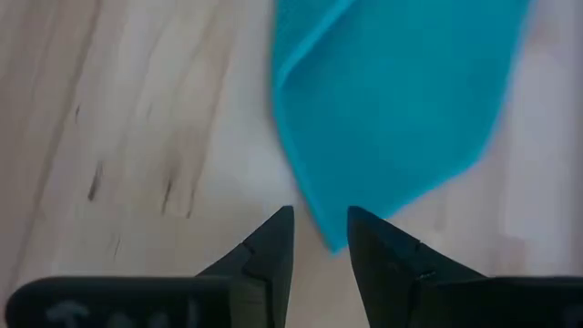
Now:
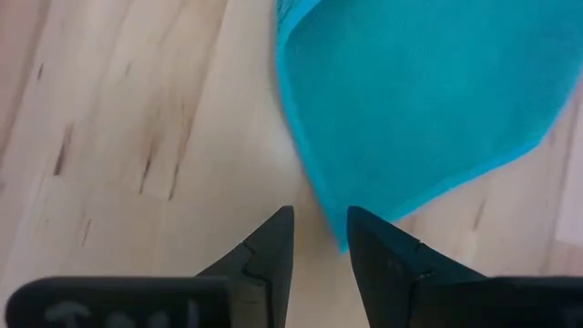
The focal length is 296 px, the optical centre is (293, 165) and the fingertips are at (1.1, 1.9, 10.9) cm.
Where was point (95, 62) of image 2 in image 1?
[122, 105]
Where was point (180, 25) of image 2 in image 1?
[193, 74]
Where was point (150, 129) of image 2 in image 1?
[169, 160]
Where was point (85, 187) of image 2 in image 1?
[115, 209]
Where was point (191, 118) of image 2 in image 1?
[204, 151]
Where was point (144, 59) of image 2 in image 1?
[162, 103]
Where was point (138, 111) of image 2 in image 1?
[158, 145]
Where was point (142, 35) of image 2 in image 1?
[161, 83]
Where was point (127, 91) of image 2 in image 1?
[150, 129]
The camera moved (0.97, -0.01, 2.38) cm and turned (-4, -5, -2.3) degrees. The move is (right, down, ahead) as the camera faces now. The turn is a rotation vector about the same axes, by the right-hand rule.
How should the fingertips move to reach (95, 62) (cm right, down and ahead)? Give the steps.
Same point in image 1: (122, 105)
Lens distortion: small
Corrected for the turn = (122, 105) rotated by (4, 5, 2.3) degrees = (155, 80)
Shift in x = 155 − 95 = 60 px
Pixels from centre = 155 − 293 = -138 px
Depth = (focal length × move right − pixels from centre × move ahead) ÷ shift = (296 × 0.97 − (-138) × 2.38) ÷ 60 = (287.12 − (-328.44)) ÷ 60 = 615.56 ÷ 60 = 10.3 cm
Right of the camera = (x − centre x) × depth ÷ focal length = (95 − 293) × 10.3 ÷ 296 = -6.9 cm
Down from the camera = (y − centre y) × depth ÷ focal length = (62 − 165) × 10.3 ÷ 296 = -3.6 cm
Offset = (right, down, depth) − fingertips = (-6.9, -3.6, 10.3) − (1.1, 1.9, 10.9) = (-8.0, -5.5, -0.6) cm
Would closing now pinch that exact spot? no
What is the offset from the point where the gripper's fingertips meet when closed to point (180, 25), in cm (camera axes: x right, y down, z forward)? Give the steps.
Same point in image 1: (193, 74)
Lens distortion: small
Corrected for the turn = (193, 74) rotated by (4, 5, 2.3) degrees = (223, 50)
Shift in x = 223 − 180 = 43 px
Pixels from centre = 223 − 293 = -70 px
Depth = (focal length × move right − pixels from centre × move ahead) ÷ shift = (296 × 0.97 − (-70) × 2.38) ÷ 43 = (287.12 − (-166.6)) ÷ 43 = 453.72 ÷ 43 = 10.6 cm
Right of the camera = (x − centre x) × depth ÷ focal length = (180 − 293) × 10.6 ÷ 296 = -4.0 cm
Down from the camera = (y − centre y) × depth ÷ focal length = (25 − 165) × 10.6 ÷ 296 = -5.0 cm
Offset = (right, down, depth) − fingertips = (-4.0, -5.0, 10.6) − (1.1, 1.9, 10.9) = (-5.1, -6.9, -0.3) cm
Would closing now pinch that exact spot? no
